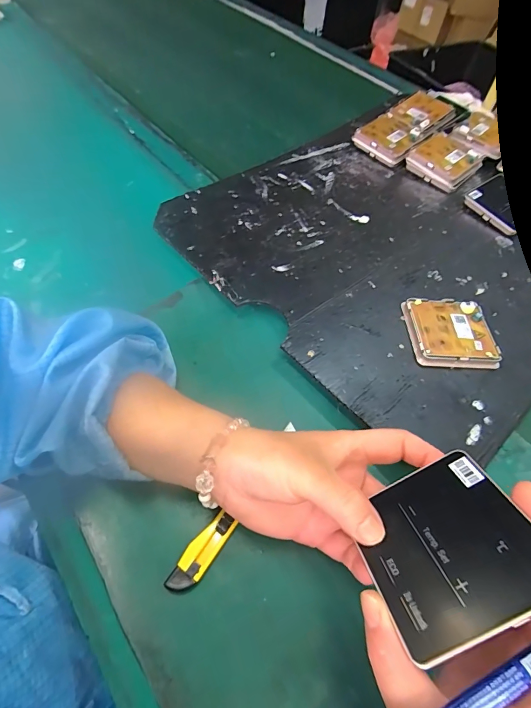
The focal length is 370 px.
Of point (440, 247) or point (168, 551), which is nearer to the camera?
point (168, 551)

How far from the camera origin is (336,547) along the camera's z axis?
24.6cm

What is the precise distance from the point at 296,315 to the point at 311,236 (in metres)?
0.129

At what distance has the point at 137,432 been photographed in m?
0.247

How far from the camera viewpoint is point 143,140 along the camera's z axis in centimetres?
55.5

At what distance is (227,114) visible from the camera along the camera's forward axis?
2.023 feet

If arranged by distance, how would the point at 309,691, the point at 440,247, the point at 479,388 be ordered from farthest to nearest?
1. the point at 440,247
2. the point at 479,388
3. the point at 309,691

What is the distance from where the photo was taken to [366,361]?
34.2cm

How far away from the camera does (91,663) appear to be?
0.911ft

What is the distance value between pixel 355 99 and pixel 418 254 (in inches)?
15.55

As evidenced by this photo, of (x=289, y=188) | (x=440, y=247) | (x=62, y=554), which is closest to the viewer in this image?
(x=62, y=554)

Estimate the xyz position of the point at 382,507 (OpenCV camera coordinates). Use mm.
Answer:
(67, 88, 213)

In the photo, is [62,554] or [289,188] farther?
[289,188]

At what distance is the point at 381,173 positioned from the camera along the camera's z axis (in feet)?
1.732

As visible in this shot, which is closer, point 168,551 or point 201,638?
point 201,638

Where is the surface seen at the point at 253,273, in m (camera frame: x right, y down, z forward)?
(-0.013, -0.086, 0.396)

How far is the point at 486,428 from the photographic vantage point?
308 mm

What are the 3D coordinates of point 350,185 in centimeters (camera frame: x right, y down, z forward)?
(11.6, -23.0, 50.7)

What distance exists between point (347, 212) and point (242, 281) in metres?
0.183

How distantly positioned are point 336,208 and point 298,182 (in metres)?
0.071

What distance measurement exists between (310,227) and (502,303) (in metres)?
0.230

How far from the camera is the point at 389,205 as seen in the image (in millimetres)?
486

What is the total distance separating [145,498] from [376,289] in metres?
0.300
